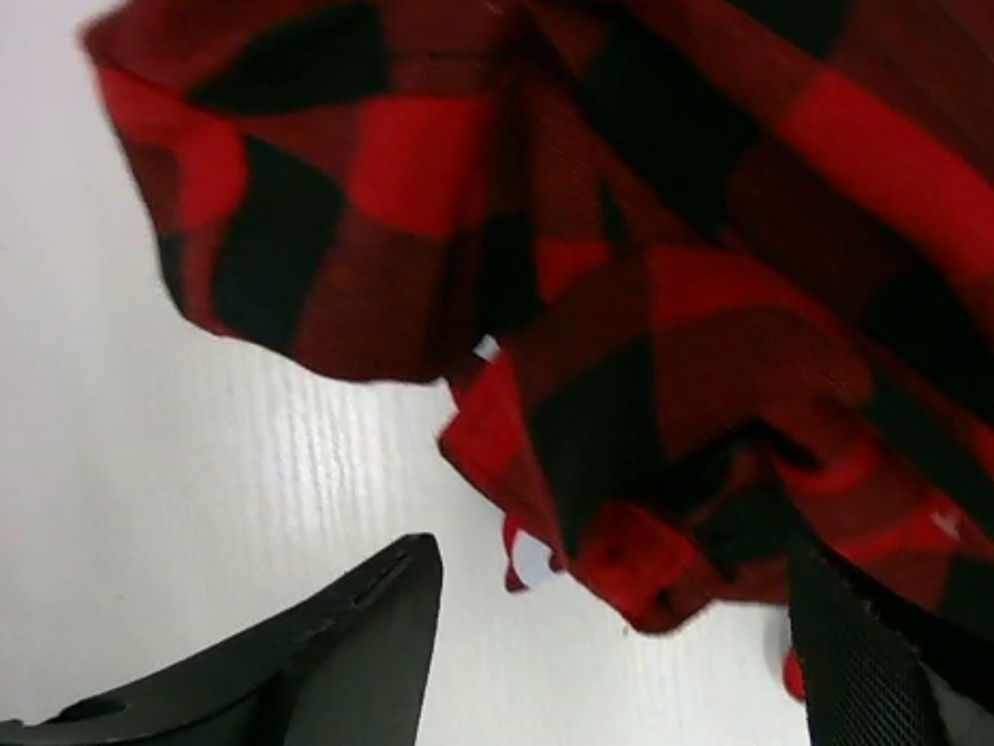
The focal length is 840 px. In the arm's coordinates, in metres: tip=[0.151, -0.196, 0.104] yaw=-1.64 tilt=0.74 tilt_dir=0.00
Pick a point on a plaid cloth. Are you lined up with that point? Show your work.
Plaid cloth: pixel (856, 238)
Going straight down, the gripper lands at: (615, 514)
Error right in the image ≈ 0.045 m
Error up in the image ≈ 0.056 m
Image right, in the arm's axes = (cos(yaw), sin(yaw)) = (cos(-1.64), sin(-1.64)) = (-0.069, -0.998)
Image up, in the arm's axes = (-sin(yaw), cos(yaw)) = (0.998, -0.069)
Move = error right × image right + error up × image up = 0.045 × (-0.069, -0.998) + 0.056 × (0.998, -0.069) = (0.053, -0.049) m
New position = tip + move = (0.151, -0.196) + (0.053, -0.049) = (0.204, -0.245) m
Distance to move = √(0.053² + (-0.049)²) = 0.072 m
Lined up (within 0.02 m)? 0.072 ≥ 0.02, so no
